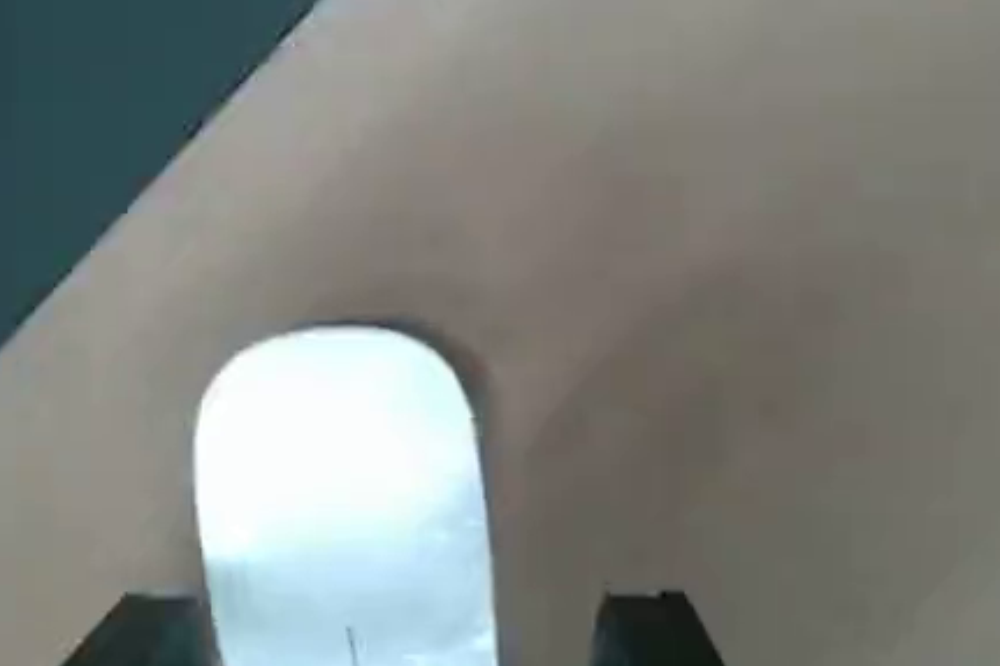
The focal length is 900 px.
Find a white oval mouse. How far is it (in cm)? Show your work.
Position in the image: (339, 500)
Edge pixels: (208, 575), (487, 547)
Size in the image = sqrt((487 - 208)^2 + (575 - 547)^2) = 280 px
True size ≈ 5.7 cm
Distance from the camera = focal length * true size / size in the image = 900 * 5.7 / 280 = 18.3 cm
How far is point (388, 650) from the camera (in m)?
0.183
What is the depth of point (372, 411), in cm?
17.4
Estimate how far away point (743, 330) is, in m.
0.186
